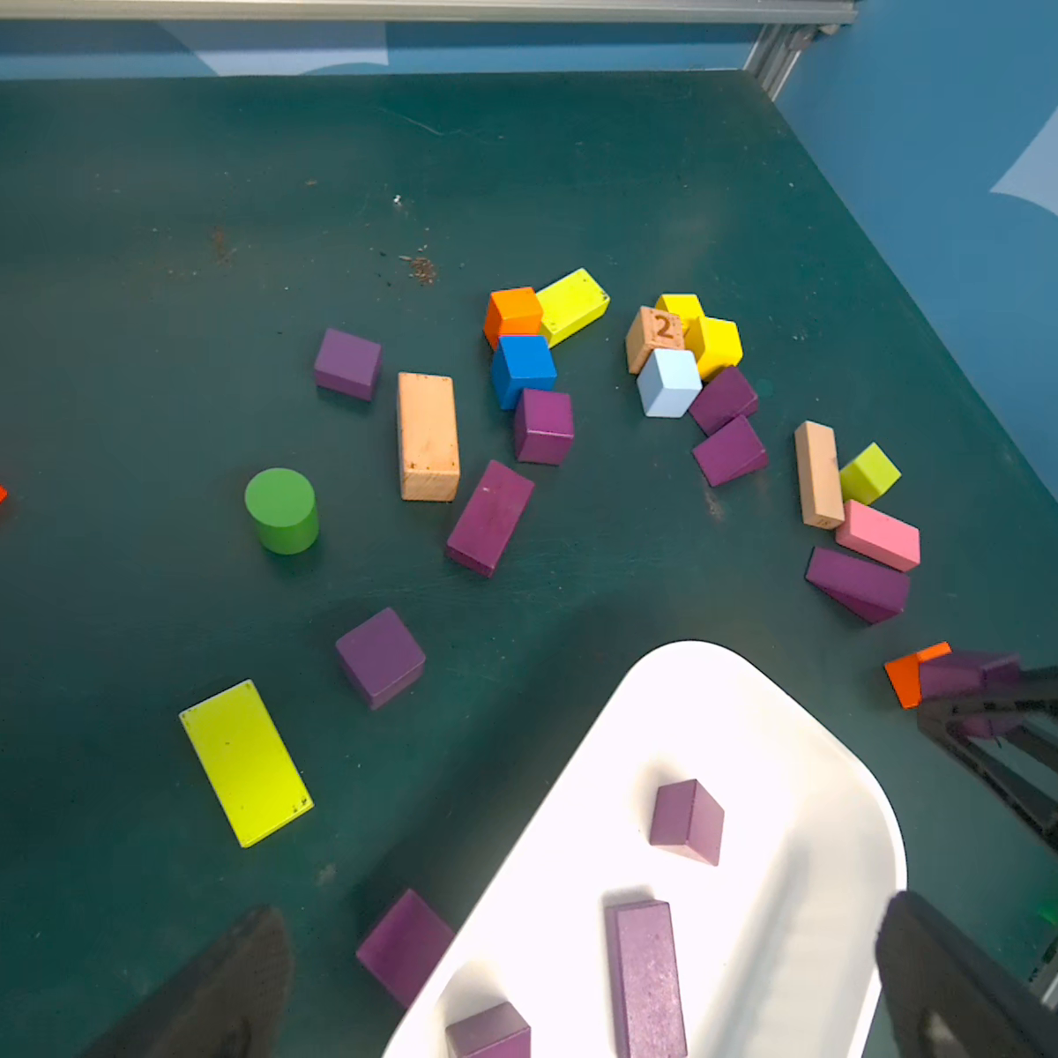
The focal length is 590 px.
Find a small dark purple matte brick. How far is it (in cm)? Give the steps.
Pixel: (689, 817)
Edge pixels: (653, 814), (723, 826)
Apparent size = √((723 - 653)² + (826 - 814)²) = 71 px
Actual size ≈ 3.6 cm
Distance from the camera = focal length × actual size / apparent size = 590 × 3.6 / 71 = 29.9 cm
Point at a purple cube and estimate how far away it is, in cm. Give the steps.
Pixel: (383, 659)
Edge pixels: (359, 625), (403, 691)
Apparent size = √((403 - 359)² + (691 - 625)²) = 79 px
Actual size ≈ 3.4 cm
Distance from the camera = focal length × actual size / apparent size = 590 × 3.4 / 79 = 25.4 cm
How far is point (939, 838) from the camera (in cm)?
36.7
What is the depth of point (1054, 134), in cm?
47.0
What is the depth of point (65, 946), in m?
0.22
